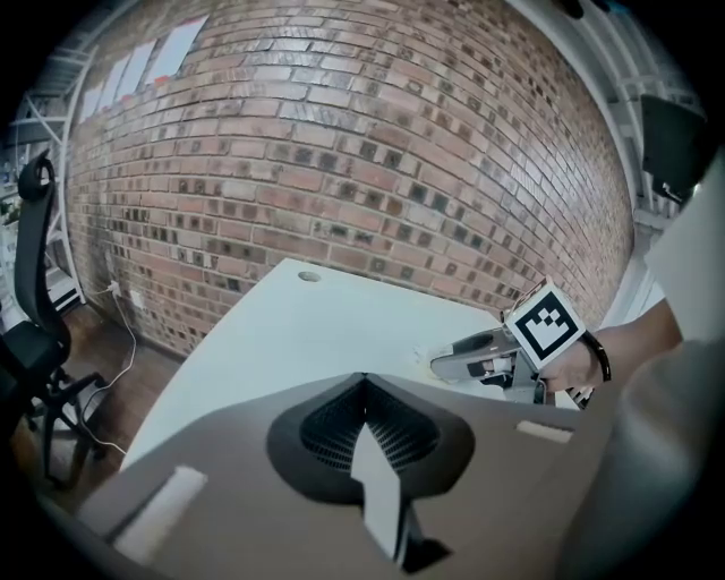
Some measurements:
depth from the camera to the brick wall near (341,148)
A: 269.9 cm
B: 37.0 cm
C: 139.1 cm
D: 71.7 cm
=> B: 37.0 cm
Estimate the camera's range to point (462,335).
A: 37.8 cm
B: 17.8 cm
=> A: 37.8 cm
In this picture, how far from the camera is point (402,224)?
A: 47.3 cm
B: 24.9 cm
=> A: 47.3 cm
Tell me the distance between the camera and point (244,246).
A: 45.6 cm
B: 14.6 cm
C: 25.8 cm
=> A: 45.6 cm
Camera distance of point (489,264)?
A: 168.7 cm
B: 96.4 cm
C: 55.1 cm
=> C: 55.1 cm
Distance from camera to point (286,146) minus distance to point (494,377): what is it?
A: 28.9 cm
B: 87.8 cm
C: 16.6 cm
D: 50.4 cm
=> C: 16.6 cm
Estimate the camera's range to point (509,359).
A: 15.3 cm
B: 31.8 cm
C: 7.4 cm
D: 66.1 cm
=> A: 15.3 cm
